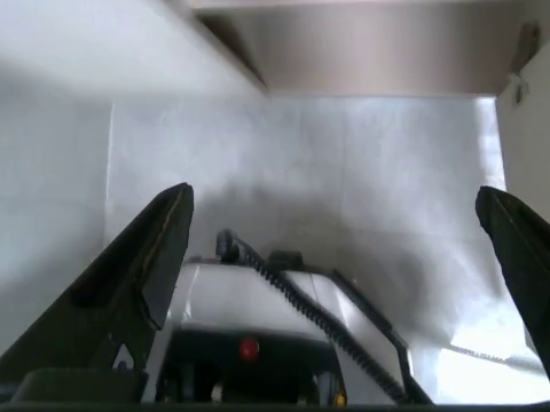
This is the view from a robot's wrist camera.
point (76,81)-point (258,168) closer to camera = Point (76,81).
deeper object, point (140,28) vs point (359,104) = Point (359,104).
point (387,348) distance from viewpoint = 51.9 centimeters.
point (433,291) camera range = 69.3 centimeters.
